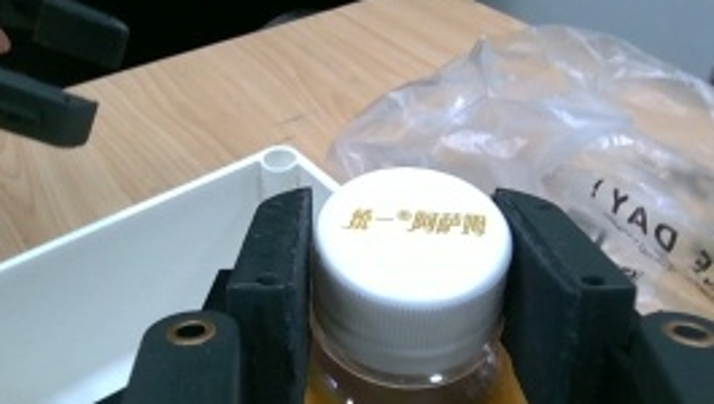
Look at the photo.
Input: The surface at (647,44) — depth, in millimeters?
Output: approx. 1418 mm
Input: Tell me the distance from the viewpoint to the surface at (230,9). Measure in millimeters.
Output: approx. 1485 mm
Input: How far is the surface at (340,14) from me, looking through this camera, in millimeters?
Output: approx. 593 mm
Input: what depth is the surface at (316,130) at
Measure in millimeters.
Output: approx. 437 mm
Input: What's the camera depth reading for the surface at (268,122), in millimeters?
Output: approx. 445 mm
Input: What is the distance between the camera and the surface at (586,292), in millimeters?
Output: approx. 67 mm
